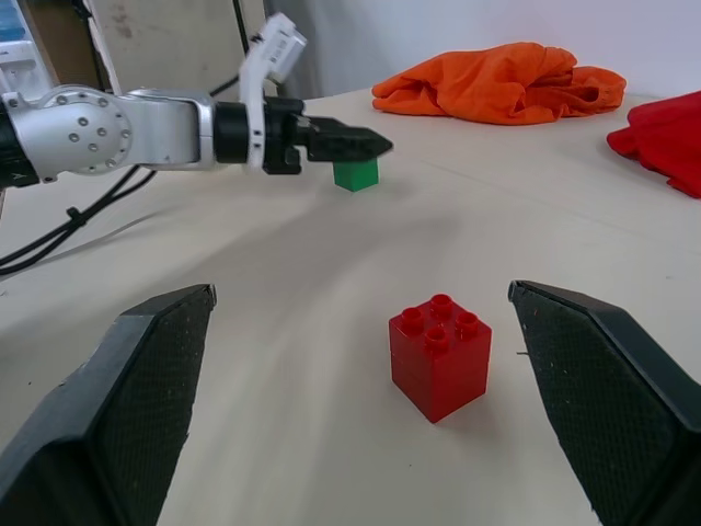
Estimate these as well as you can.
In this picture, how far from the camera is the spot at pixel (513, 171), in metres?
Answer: 0.420 m
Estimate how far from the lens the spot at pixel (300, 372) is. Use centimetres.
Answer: 21.8 cm
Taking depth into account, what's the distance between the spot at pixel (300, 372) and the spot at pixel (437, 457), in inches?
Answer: 3.1 in
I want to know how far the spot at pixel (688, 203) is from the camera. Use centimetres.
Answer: 33.1 cm
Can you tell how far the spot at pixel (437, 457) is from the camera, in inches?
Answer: 6.7 in
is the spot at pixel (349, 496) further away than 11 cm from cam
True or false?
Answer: true
